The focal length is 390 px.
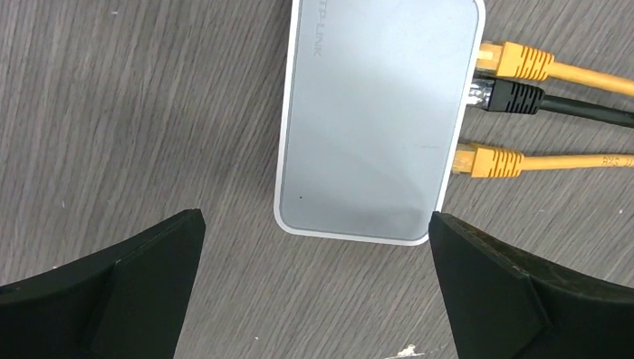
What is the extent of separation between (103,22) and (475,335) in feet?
0.58

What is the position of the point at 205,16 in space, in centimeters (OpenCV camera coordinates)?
(-4.5, -6.6, 15.7)

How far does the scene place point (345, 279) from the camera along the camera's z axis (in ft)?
0.66

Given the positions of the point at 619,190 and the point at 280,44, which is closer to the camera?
the point at 280,44

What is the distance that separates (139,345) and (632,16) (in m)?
0.21

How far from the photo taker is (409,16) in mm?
136

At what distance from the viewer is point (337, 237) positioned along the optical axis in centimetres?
16.7

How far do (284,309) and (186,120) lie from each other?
0.354 feet

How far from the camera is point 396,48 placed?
0.14m

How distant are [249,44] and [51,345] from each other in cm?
12.7

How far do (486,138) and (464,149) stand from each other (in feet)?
0.06

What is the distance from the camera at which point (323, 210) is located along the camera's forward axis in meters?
0.16

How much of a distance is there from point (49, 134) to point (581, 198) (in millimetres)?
248

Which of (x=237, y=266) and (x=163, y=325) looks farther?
(x=237, y=266)

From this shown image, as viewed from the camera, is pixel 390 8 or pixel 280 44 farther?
pixel 280 44

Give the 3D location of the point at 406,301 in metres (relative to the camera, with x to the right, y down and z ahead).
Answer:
(0.047, 0.064, 0.205)

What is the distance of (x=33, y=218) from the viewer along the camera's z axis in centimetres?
18.8

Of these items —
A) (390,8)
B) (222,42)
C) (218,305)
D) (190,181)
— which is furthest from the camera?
(218,305)

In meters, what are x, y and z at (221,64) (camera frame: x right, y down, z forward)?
(-0.040, -0.048, 0.163)

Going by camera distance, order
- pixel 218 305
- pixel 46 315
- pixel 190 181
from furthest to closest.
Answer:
pixel 218 305 > pixel 190 181 > pixel 46 315

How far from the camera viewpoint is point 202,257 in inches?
7.68

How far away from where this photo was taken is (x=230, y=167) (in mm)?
179

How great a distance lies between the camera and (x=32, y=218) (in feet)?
0.61
